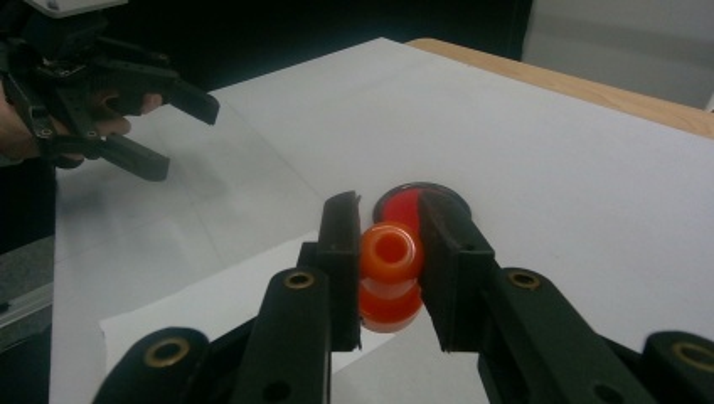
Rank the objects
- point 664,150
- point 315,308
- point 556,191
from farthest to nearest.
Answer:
point 664,150
point 556,191
point 315,308

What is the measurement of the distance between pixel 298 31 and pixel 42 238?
1211 millimetres

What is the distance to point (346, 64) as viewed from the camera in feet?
1.75

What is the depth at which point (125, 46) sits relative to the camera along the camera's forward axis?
28.3 cm

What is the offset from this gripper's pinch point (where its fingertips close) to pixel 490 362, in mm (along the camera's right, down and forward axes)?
(17, 24, -42)

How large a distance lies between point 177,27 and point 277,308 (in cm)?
66.1

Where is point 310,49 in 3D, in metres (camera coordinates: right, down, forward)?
(-0.094, -0.313, 0.751)

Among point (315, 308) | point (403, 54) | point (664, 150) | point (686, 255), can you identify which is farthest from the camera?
point (403, 54)

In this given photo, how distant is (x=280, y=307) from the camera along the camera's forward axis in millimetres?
61

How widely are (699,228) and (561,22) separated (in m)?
1.54

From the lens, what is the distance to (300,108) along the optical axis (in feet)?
1.45

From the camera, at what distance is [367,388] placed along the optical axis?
18.4 centimetres

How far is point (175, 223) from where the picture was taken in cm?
30.1

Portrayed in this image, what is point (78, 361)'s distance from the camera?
21.3 cm

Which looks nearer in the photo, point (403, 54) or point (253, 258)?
point (253, 258)

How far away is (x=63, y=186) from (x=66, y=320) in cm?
18.7

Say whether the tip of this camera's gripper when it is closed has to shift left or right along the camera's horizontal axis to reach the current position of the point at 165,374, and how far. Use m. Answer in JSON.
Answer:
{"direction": "left", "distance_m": 0.036}

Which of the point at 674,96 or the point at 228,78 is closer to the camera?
the point at 228,78

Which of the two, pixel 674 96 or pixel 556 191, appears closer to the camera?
pixel 556 191

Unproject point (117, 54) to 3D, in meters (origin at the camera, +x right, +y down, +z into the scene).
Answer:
(-0.185, -0.113, 0.280)

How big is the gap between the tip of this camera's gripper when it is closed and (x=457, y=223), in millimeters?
32

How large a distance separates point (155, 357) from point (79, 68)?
0.28 meters

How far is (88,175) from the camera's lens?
0.37 meters

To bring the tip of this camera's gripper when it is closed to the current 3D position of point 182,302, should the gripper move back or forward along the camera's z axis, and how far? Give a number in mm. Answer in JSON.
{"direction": "forward", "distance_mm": 124}

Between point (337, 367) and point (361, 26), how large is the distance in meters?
0.81

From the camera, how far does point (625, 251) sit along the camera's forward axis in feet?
0.76

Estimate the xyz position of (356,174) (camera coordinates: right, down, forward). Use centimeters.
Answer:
(0.0, -2.4, 32.7)
